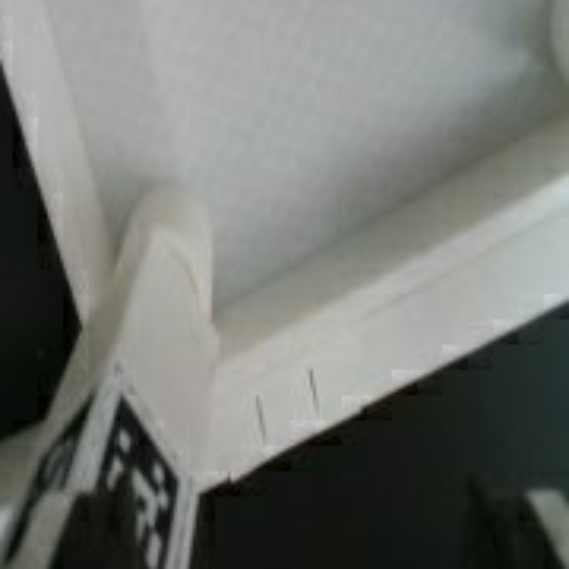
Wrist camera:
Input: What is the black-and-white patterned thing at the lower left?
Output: It is a printed square marker tag of the kind cameras use for tracking.
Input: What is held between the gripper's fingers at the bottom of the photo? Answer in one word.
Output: Nothing
Input: camera to the spot at [105, 159] distance pls
Output: 18.0 cm
Input: Calculate the distance from the spot near [292, 105] to the spot at [361, 55].
Output: 2.7 cm
Input: Please report the distance between the lens and the spot at [361, 55].
Output: 18.0 cm
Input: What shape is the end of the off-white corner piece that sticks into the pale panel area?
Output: It is rounded, like the end of a cylinder.
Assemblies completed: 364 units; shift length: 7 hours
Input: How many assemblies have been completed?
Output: 364 units
